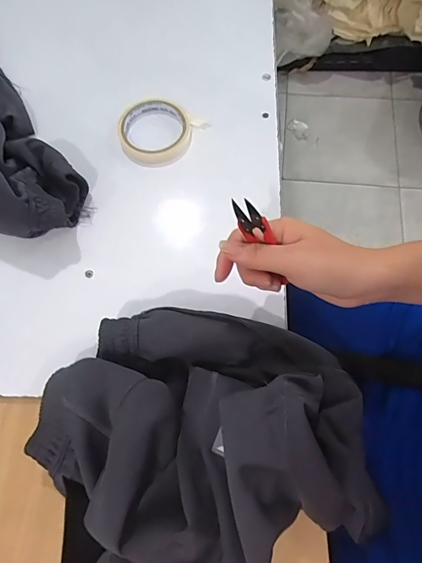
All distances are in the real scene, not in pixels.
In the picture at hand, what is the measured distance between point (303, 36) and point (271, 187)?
124.1cm

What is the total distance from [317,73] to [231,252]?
1516 mm

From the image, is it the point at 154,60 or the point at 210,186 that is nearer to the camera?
the point at 210,186

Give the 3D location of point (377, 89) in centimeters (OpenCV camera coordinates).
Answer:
(65.1, -74.9, 149.2)

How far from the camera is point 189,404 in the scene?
34.4cm

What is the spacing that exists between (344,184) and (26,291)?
3.895 ft

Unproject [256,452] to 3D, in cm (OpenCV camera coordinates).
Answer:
(3.2, 11.9, 26.6)

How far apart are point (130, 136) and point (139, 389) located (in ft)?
1.10

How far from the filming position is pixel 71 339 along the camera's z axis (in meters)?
0.40

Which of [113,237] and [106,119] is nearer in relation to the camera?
[113,237]

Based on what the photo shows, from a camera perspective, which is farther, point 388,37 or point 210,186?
point 388,37

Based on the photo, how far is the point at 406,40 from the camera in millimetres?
1403

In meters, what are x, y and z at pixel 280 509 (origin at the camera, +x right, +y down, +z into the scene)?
(0.052, 0.170, 0.285)

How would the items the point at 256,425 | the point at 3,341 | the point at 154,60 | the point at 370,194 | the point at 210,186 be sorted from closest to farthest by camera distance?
the point at 256,425, the point at 3,341, the point at 210,186, the point at 154,60, the point at 370,194

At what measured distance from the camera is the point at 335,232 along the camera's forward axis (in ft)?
4.43

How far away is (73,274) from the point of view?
0.42 meters

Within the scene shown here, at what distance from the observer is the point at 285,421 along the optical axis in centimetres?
27.0

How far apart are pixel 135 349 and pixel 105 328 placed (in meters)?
0.04

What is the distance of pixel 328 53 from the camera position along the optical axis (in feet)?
4.72

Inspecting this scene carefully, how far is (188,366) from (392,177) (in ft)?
4.13

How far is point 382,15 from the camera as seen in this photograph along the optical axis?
52.65 inches

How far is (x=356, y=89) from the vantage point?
4.940ft

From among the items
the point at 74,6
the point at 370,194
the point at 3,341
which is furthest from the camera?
the point at 370,194
